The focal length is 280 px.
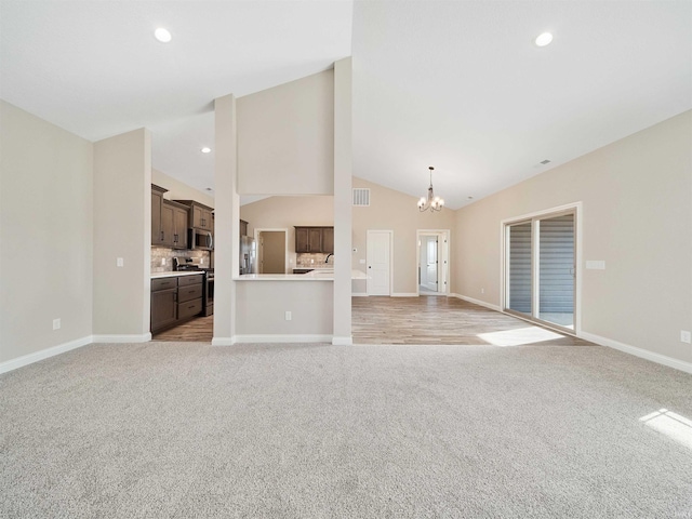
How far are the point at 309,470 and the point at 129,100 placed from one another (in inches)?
159

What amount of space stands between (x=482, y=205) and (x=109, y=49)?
7176 millimetres

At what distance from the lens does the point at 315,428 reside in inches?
74.1

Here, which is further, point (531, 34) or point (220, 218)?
point (220, 218)

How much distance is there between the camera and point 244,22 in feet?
8.87

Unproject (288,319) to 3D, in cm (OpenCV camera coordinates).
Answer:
(-79, 81, 385)

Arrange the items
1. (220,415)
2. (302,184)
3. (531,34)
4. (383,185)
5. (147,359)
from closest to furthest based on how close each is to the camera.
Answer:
(220,415) → (531,34) → (147,359) → (302,184) → (383,185)

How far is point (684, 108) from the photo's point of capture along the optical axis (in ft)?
9.61

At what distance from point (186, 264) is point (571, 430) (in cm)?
623

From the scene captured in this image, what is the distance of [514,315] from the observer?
19.1 ft

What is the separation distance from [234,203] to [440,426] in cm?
340

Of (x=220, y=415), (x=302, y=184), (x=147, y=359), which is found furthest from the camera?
(x=302, y=184)

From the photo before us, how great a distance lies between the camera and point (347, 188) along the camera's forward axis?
369cm

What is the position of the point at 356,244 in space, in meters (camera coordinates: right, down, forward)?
(0.31, -0.44, 8.60)

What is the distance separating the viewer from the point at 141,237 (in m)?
3.80

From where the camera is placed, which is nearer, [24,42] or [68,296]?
[24,42]

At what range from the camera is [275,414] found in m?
2.05

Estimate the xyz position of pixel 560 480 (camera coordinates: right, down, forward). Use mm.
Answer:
(1092, 1125, 1441)

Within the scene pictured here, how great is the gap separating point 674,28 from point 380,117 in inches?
129

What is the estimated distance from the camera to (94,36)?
240 cm

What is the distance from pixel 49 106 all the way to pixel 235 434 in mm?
3816

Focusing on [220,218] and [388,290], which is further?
[388,290]

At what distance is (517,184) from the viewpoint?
5688mm
